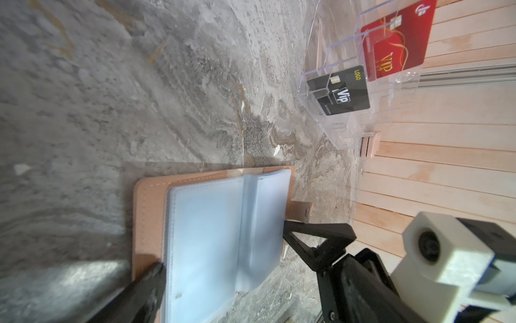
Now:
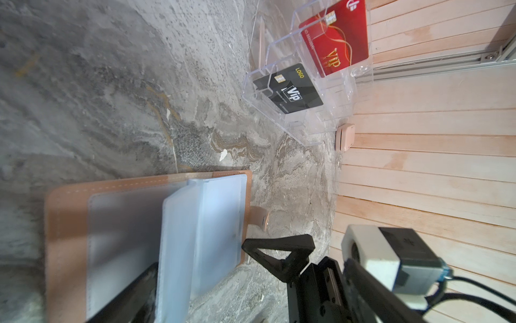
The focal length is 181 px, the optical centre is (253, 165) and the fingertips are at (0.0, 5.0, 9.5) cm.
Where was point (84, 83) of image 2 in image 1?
[190, 71]
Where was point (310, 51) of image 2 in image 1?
[366, 54]
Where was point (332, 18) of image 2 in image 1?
[397, 22]
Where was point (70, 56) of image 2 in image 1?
[183, 46]
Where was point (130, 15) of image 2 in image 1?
[226, 12]
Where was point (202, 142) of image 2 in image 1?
[263, 136]
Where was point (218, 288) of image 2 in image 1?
[261, 280]
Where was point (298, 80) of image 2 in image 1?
[353, 82]
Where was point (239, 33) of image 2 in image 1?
[300, 33]
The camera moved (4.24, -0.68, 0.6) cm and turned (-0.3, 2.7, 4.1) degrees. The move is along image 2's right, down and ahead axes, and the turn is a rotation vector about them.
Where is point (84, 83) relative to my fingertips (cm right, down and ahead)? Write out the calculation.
Match in image 1: (190, 71)
Lens distortion: small
Without the rotation = (190, 71) rotated by (0.3, -2.7, -4.1) degrees = (173, 73)
Parallax in x = 173 - 84 = 89 px
Pixels from centre = 173 - 253 = -80 px
Depth = (focal length * move right - pixels from centre * move ahead) / parallax = (181 * 4.24 - (-80) * 0.6) / 89 = (767.44 - (-48)) / 89 = 815.44 / 89 = 9.2 cm
Right of the camera ~ -8.6 cm
Down from the camera ~ -3.9 cm
From the fingertips = (right, down, depth) - fingertips = (-8.6, -3.9, 9.2) - (0.0, 5.0, 9.5) = (-8.6, -8.9, -0.3) cm
Between the fingers? no
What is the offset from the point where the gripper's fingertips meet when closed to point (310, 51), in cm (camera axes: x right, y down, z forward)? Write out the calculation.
Match in image 1: (366, 54)
Lens distortion: small
Without the rotation = (366, 54) rotated by (0.3, -2.7, -4.1) degrees = (347, 48)
Parallax in x = 347 - 310 = 37 px
Pixels from centre = 347 - 253 = 94 px
Depth = (focal length * move right - pixels from centre * move ahead) / parallax = (181 * 4.24 - 94 * 0.6) / 37 = (767.44 - 56.4) / 37 = 711.04 / 37 = 19.2 cm
Right of the camera ~ 6.1 cm
Down from the camera ~ -11.4 cm
From the fingertips = (right, down, depth) - fingertips = (6.1, -11.4, 19.2) - (0.0, 5.0, 9.5) = (6.1, -16.4, 9.7) cm
Between the fingers? no
